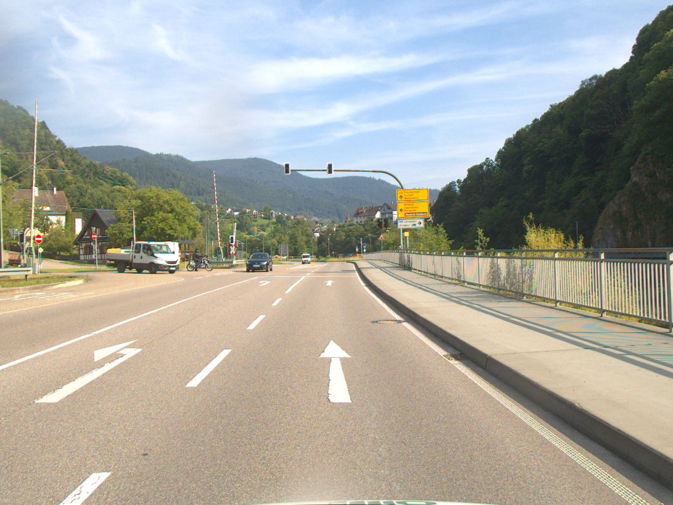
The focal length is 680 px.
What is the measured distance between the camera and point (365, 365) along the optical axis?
9.44 metres

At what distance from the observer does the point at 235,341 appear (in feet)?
39.5

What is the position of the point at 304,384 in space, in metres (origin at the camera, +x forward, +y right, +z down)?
(8.04, -0.38, 1.49)

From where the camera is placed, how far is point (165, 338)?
40.7ft

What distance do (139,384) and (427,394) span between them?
11.1ft

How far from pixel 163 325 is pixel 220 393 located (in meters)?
7.54

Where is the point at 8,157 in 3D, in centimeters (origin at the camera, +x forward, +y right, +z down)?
(4134, -1984, -547)

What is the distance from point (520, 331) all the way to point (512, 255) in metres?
9.17

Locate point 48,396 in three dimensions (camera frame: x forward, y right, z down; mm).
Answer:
(7278, -3062, 1458)

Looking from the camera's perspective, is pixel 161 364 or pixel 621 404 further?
pixel 161 364

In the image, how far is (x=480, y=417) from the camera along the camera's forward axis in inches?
251

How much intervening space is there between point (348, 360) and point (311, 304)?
428 inches

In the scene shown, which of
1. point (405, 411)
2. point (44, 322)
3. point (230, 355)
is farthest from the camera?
point (44, 322)

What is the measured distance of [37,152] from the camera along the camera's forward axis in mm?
48310

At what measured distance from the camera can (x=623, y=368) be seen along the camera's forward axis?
7626 mm

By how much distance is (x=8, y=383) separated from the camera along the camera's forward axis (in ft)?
26.5

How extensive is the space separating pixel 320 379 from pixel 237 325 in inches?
261

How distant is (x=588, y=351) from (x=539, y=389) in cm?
229

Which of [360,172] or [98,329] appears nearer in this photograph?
[98,329]

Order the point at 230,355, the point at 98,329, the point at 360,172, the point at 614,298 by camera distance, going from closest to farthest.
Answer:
the point at 230,355
the point at 614,298
the point at 98,329
the point at 360,172

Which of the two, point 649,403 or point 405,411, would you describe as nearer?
point 649,403

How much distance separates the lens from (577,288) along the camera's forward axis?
1364cm

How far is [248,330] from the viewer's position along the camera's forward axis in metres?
13.7
